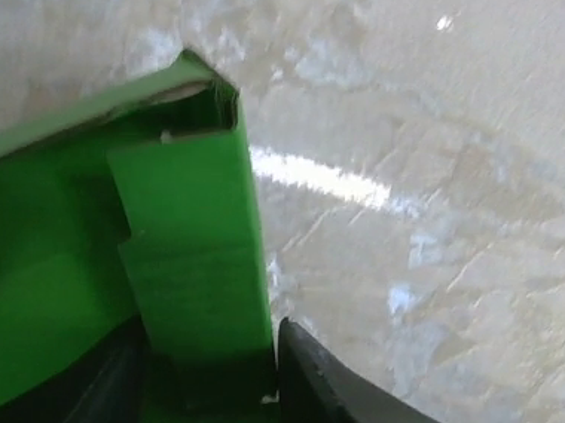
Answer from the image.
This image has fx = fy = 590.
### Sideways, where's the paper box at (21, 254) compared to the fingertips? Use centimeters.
Left 3.8 cm

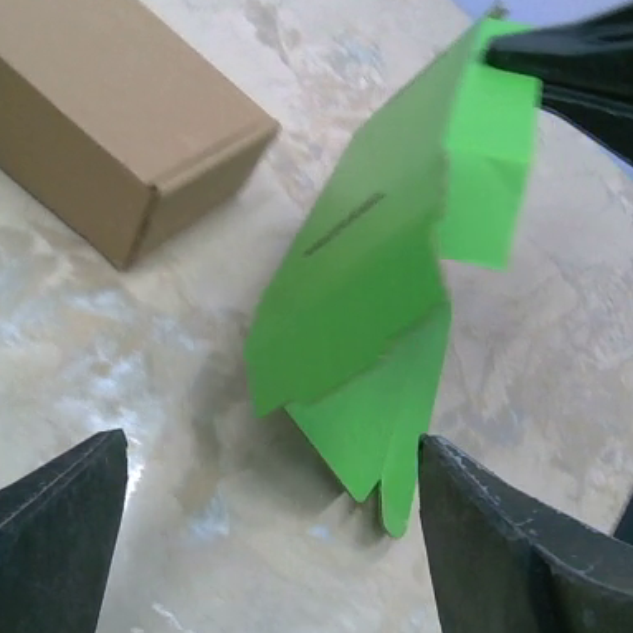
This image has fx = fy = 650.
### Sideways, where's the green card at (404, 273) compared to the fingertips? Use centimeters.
Right 3.4 cm

